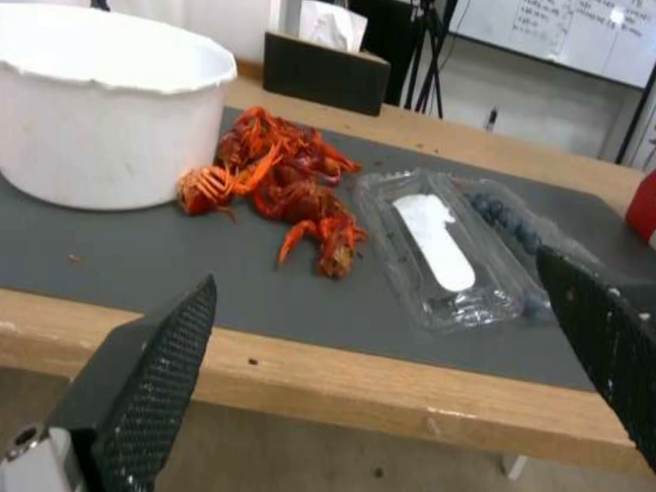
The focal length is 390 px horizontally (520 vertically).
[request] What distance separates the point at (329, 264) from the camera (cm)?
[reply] 32.1 centimetres
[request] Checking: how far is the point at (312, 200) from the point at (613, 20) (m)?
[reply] 3.223 metres
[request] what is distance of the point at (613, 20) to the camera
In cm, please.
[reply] 258.7 centimetres
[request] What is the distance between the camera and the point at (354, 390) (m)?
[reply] 0.248 metres
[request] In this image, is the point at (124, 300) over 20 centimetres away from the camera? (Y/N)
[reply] Y
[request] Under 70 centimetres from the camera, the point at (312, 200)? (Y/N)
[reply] Y
